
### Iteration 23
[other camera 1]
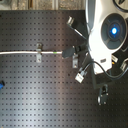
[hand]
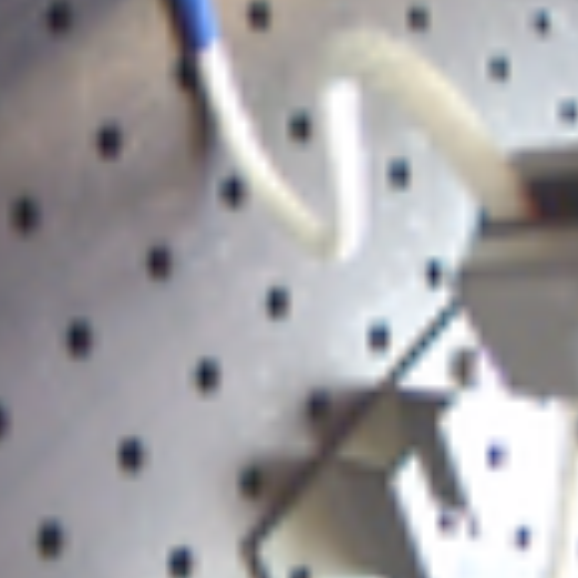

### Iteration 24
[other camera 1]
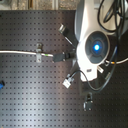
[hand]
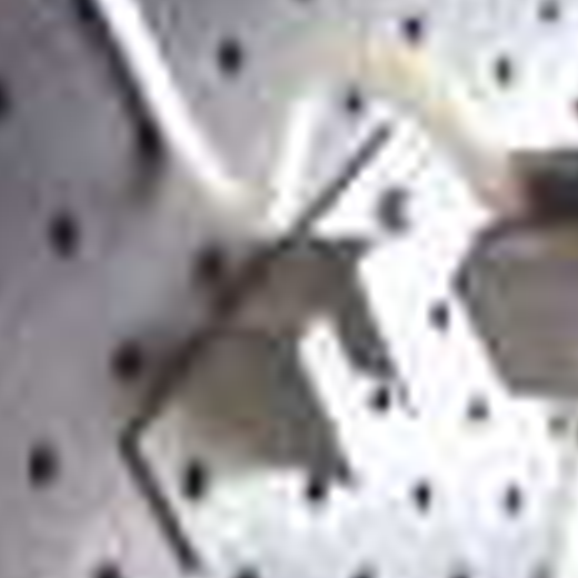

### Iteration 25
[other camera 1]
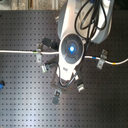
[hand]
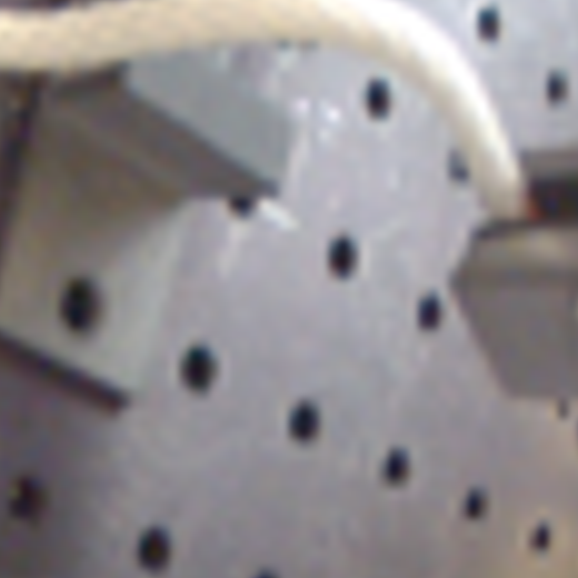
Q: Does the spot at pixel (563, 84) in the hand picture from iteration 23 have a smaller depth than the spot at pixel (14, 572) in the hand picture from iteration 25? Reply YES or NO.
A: NO
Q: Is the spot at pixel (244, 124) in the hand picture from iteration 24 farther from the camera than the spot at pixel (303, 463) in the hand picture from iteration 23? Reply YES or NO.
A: NO
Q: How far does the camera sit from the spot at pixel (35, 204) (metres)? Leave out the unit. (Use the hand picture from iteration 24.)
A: 0.201
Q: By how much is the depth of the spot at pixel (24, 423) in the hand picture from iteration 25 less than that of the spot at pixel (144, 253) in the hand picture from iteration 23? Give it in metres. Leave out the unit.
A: 0.083
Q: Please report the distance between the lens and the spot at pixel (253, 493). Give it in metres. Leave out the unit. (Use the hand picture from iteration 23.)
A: 0.266
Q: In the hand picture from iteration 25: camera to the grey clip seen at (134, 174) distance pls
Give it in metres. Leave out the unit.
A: 0.168
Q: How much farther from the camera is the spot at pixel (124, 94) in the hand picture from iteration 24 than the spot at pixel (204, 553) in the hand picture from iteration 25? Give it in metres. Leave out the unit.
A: 0.029
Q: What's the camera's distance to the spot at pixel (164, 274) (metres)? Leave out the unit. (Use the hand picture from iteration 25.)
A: 0.172
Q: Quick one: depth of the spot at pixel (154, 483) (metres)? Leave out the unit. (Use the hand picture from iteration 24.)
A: 0.216
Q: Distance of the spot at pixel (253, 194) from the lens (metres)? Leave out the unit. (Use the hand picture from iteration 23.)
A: 0.263
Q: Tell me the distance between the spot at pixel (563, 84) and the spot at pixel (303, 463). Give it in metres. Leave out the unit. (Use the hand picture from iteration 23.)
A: 0.135
